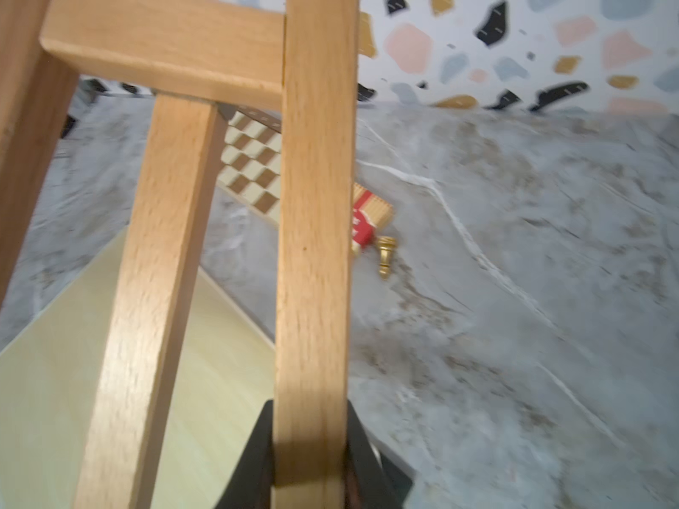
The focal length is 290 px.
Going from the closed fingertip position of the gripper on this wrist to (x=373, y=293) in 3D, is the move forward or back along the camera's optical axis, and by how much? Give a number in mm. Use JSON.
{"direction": "forward", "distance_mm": 213}

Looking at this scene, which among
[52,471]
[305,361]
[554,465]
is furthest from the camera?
[52,471]

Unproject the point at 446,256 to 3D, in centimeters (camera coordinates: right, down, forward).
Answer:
(11.0, 0.2, 31.6)

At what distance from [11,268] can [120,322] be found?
3.9cm

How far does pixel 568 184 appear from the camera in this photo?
0.333m

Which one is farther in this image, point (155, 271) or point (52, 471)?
point (52, 471)

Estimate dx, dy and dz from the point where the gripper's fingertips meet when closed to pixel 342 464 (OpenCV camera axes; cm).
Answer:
(1.1, -0.4, -2.7)

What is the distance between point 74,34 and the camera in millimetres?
67

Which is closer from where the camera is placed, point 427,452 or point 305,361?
point 305,361

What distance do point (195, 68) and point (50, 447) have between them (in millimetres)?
427

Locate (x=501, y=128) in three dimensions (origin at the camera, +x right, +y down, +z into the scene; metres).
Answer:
(0.196, -0.144, 0.376)

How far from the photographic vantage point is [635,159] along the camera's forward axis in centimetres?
33.5

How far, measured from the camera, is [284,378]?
67 mm

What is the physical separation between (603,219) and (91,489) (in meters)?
0.416

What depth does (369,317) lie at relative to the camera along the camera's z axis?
29.8 cm

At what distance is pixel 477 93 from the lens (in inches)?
15.97

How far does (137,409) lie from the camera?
0.251 ft

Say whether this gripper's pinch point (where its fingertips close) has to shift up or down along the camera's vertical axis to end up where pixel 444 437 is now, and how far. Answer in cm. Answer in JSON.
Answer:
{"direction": "down", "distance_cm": 9.3}

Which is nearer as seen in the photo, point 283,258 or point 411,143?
point 283,258

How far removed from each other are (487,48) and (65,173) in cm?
69.8

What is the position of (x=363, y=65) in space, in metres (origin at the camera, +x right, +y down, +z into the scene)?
(0.032, -0.249, 0.411)

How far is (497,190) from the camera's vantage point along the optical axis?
1.120ft

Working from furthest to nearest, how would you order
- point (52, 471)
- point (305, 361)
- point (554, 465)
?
point (52, 471) > point (554, 465) > point (305, 361)

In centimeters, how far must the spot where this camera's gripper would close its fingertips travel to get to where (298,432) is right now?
3.0

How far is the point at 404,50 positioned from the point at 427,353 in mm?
348

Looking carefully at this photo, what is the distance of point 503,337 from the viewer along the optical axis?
27.8cm

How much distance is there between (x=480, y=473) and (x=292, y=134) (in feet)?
0.917
